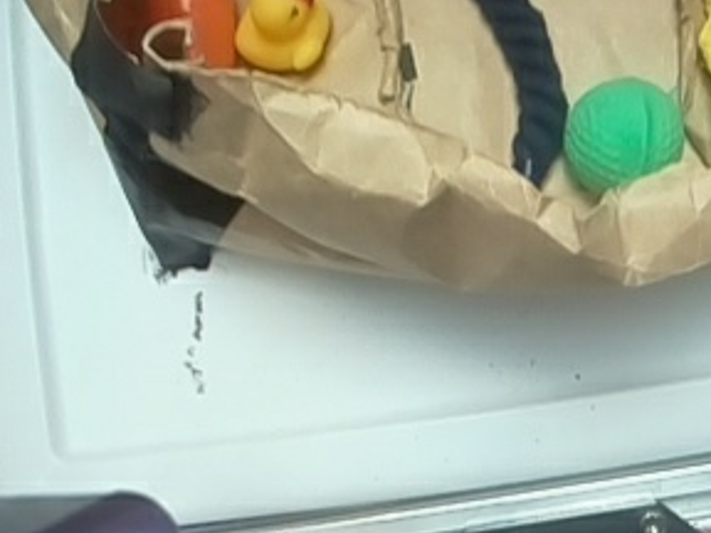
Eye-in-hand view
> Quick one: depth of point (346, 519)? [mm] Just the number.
296
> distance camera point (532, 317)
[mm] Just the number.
291
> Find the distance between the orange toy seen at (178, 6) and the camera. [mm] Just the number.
290
